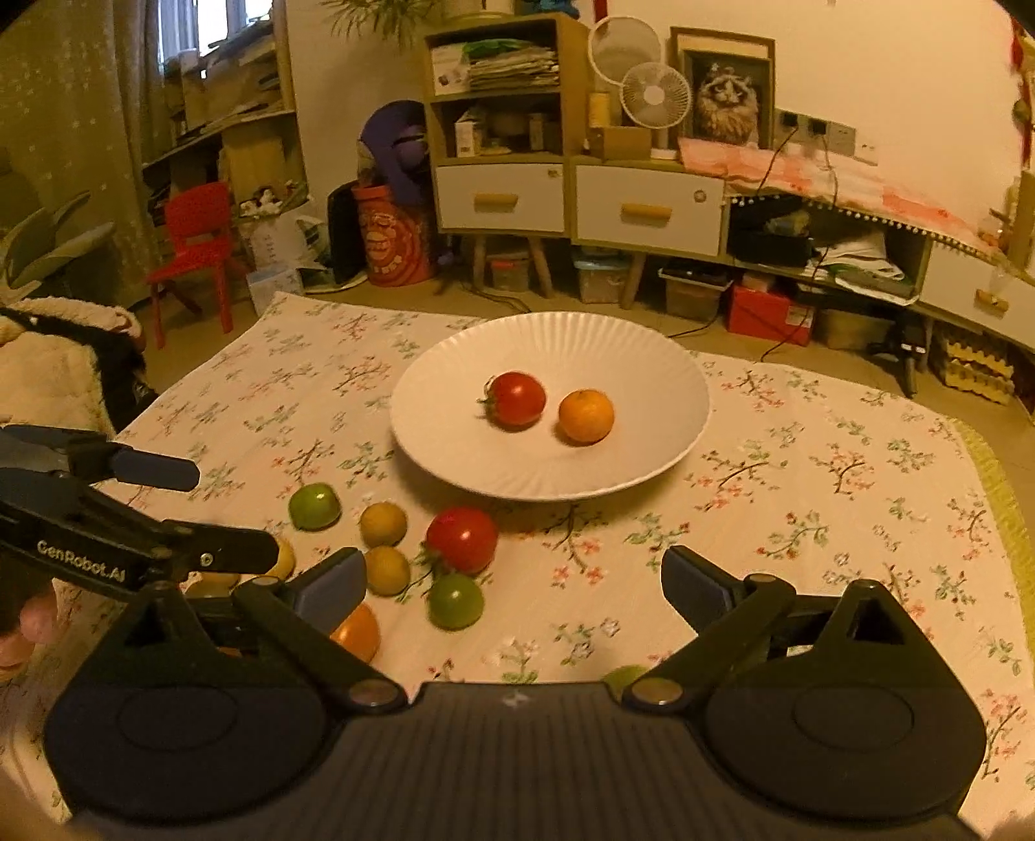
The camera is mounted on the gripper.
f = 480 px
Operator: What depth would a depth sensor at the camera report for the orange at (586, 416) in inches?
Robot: 12.1 inches.
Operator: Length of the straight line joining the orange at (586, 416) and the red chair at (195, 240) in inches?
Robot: 71.2 inches.
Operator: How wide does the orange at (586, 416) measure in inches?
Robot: 1.5 inches.
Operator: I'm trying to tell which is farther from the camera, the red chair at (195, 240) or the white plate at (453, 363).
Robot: The red chair.
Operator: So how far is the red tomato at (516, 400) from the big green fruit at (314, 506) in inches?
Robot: 5.9 inches.
